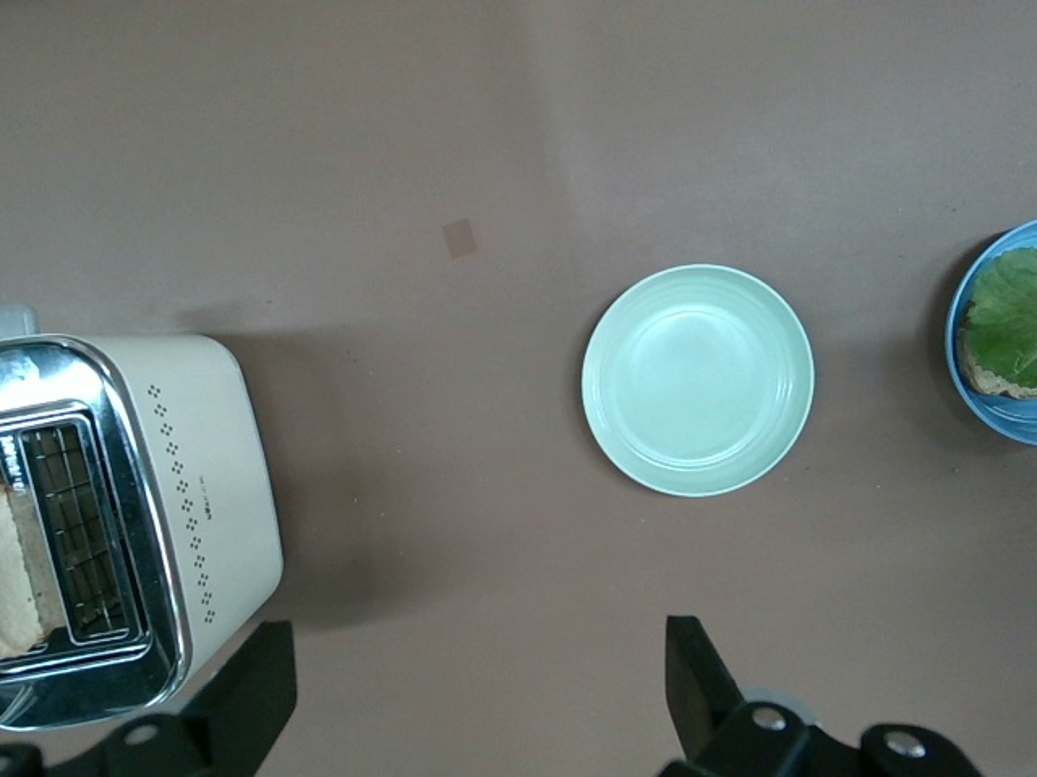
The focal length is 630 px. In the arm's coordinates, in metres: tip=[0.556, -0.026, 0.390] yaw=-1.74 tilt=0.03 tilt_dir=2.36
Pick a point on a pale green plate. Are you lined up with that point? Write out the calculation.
Pale green plate: pixel (697, 365)
Spot straight below the gripper: (519, 416)
Error right in the image ≈ 0.157 m
Error up in the image ≈ 0.044 m
Image right, in the arm's axes = (cos(yaw), sin(yaw)) = (cos(-1.74), sin(-1.74)) = (-0.168, -0.986)
Image up, in the arm's axes = (-sin(yaw), cos(yaw)) = (0.986, -0.168)
Move = error right × image right + error up × image up = 0.157 × (-0.168, -0.986) + 0.044 × (0.986, -0.168) = (0.017, -0.162) m
Goal = tip + move = (0.556, -0.026) + (0.017, -0.162) = (0.573, -0.188) m
Distance to move = √(0.017² + (-0.162)²) = 0.163 m
Lined up (within 0.02 m)? 0.163 ≥ 0.02, so no
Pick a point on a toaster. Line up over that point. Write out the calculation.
Toaster: pixel (141, 530)
Spot straight below the gripper: (519, 416)
Error right in the image ≈ -0.230 m
Error up in the image ≈ -0.041 m
Image right, in the arm's axes = (cos(yaw), sin(yaw)) = (cos(-1.74), sin(-1.74)) = (-0.168, -0.986)
Image up, in the arm's axes = (-sin(yaw), cos(yaw)) = (0.986, -0.168)
Move = error right × image right + error up × image up = -0.230 × (-0.168, -0.986) + (-0.041) × (0.986, -0.168) = (-0.002, 0.234) m
Goal = tip + move = (0.556, -0.026) + (-0.002, 0.234) = (0.554, 0.208) m
Distance to move = √((-0.002)² + 0.234²) = 0.234 m
Lined up before moving (within 0.02 m)? 0.234 ≥ 0.02, so no
